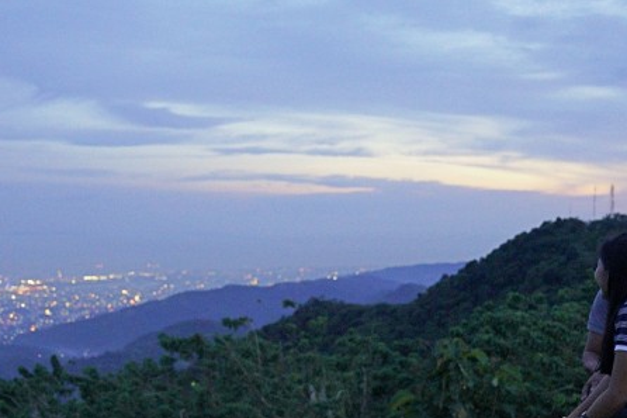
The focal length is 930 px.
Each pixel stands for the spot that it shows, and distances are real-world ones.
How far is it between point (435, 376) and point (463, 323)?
1.15 meters

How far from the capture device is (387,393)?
7.32 m

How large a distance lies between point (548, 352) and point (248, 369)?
2435 mm

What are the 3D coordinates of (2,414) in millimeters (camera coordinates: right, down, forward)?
(-3014, 1986, 8735)

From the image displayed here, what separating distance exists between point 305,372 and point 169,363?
5.28ft

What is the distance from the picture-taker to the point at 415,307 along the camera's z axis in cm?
2380

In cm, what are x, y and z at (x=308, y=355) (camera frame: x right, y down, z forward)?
(-4, 125, 781)

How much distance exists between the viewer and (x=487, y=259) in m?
30.3

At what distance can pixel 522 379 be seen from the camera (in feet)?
21.5

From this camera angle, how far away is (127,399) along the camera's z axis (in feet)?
25.9

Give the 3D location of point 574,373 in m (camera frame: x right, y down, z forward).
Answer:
(1.96, 1.24, 6.98)

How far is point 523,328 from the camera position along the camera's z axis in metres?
7.13

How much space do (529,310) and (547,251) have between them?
65.5 feet

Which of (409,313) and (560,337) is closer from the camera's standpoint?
(560,337)

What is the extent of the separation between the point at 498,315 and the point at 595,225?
2412cm

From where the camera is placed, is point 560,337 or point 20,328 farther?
point 20,328

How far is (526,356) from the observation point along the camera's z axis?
273 inches

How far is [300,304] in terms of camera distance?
28.1ft

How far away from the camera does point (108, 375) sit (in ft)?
29.0

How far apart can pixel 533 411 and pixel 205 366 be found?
3006 millimetres
